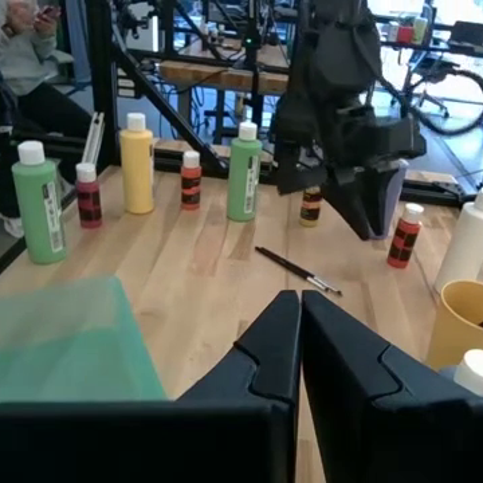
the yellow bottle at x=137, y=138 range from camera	66.5 cm
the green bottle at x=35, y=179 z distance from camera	53.5 cm
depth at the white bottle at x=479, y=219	55.6 cm
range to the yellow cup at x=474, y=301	47.7 cm
